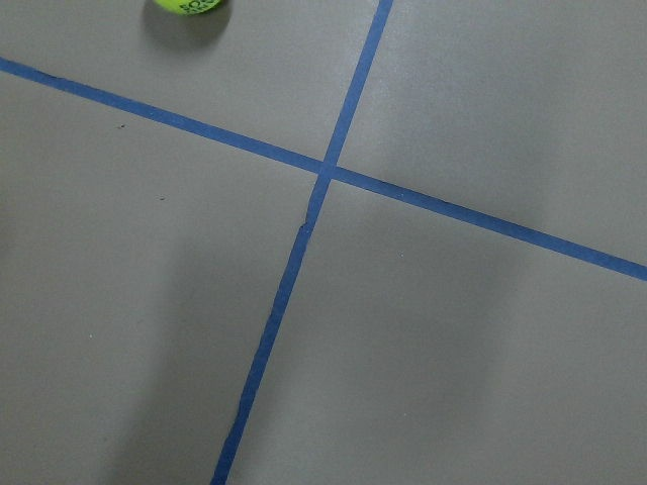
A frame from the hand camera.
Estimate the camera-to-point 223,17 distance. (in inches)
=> 14.2
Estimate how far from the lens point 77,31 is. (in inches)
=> 14.3
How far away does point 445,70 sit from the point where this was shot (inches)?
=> 13.9
